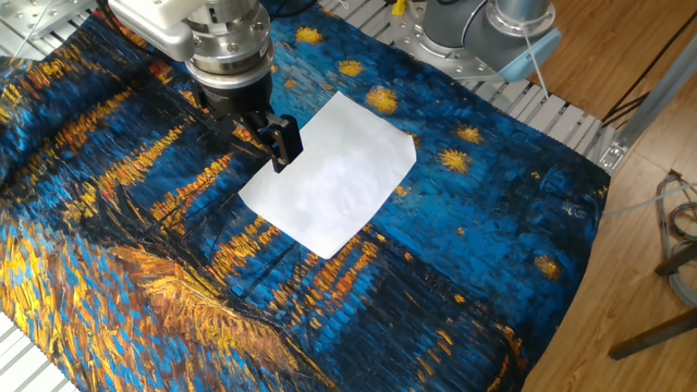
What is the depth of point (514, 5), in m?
0.791
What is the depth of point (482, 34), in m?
0.890
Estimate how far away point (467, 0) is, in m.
0.897
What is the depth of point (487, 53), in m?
0.901
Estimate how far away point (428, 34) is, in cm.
100.1
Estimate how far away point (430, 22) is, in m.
0.976
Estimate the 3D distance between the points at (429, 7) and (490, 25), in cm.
15.4
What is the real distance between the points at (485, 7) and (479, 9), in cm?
1.0
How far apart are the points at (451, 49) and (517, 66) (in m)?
0.172
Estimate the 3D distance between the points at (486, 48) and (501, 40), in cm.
4.5
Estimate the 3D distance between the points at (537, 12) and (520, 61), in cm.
9.0
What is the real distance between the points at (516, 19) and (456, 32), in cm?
14.3
